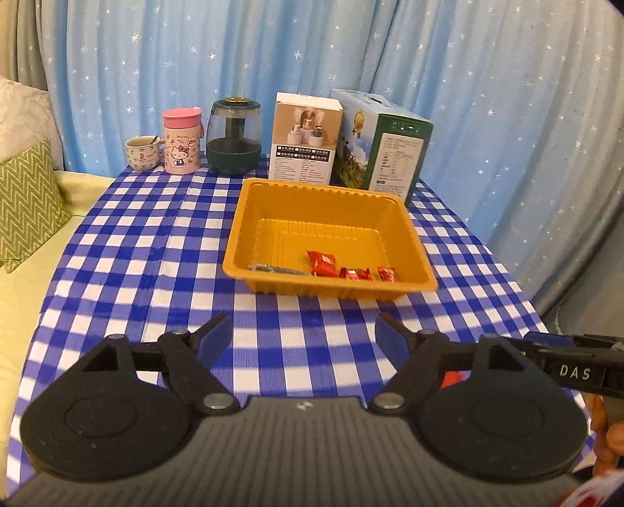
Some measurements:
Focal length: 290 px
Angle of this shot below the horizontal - 41 degrees
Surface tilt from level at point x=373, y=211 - 79 degrees
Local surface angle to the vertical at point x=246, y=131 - 7 degrees
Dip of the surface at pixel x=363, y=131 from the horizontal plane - 90 degrees
